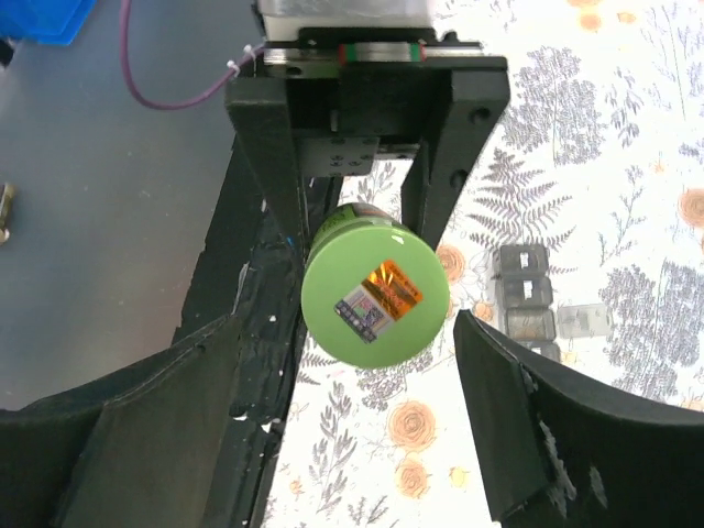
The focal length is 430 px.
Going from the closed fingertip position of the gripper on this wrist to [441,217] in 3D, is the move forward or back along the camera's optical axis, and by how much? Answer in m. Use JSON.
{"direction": "forward", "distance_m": 0.046}

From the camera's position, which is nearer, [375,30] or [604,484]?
[604,484]

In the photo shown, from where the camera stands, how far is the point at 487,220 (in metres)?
0.414

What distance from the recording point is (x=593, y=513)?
6.8cm

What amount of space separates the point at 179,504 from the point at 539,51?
1.748ft

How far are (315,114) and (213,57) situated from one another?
43.9cm

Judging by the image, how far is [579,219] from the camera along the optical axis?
15.79 inches

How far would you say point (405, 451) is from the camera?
1.175 feet

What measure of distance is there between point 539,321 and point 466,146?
0.236 m

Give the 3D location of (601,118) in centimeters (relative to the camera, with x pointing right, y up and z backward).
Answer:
(25.1, 15.2, -43.2)

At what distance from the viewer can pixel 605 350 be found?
361 millimetres

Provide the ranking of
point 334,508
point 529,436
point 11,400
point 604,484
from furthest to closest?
point 11,400 > point 334,508 > point 529,436 > point 604,484

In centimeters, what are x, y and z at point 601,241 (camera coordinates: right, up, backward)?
(22.7, 2.5, -39.1)

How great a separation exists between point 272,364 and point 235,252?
0.122 meters

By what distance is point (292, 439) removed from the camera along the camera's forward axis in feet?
1.227

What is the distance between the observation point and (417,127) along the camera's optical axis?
0.187 metres

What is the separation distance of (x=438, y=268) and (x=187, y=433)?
0.280 ft

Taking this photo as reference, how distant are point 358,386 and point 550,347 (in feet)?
0.537

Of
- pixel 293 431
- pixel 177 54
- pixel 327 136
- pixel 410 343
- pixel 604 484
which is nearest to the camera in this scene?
pixel 604 484

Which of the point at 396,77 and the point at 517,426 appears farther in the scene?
the point at 396,77

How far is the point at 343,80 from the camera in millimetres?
155

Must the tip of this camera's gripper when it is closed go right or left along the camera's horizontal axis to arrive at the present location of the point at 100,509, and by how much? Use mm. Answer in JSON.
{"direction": "left", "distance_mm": 40}

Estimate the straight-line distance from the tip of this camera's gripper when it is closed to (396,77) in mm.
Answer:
90

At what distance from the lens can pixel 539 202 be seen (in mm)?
412

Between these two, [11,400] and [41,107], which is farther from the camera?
[41,107]

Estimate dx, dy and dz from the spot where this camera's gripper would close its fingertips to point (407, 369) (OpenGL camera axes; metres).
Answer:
(0.050, -0.069, -0.231)

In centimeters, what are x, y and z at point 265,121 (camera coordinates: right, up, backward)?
(-3.0, 5.2, -15.1)
